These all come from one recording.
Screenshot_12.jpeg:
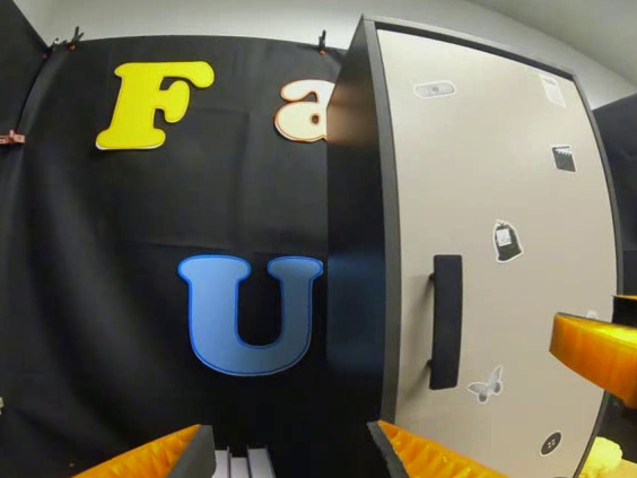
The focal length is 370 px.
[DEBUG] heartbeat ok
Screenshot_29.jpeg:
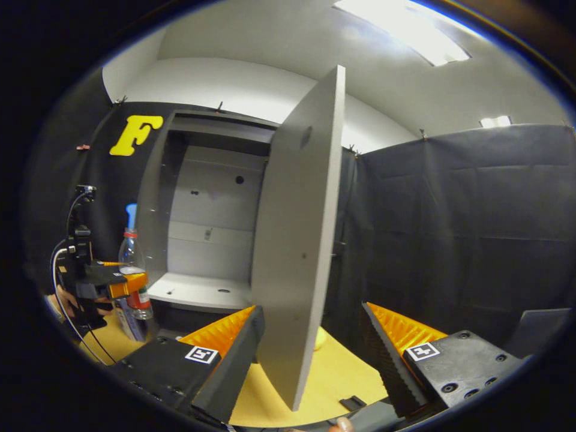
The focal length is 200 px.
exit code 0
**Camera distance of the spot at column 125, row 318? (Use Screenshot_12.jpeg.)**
68.0 cm

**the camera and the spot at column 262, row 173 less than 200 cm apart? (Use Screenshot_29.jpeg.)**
yep

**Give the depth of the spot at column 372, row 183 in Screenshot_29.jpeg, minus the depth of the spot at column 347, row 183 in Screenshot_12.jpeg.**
57.1 cm

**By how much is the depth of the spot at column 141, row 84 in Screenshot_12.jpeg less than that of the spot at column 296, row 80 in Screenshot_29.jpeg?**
43.6 cm

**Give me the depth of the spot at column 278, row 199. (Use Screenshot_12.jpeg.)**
84.0 cm

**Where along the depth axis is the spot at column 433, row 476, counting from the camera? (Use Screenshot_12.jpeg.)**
9.2 cm

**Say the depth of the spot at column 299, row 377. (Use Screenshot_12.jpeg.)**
76.3 cm

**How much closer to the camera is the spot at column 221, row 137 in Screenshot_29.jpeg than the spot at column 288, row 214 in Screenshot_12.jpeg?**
26.0 cm

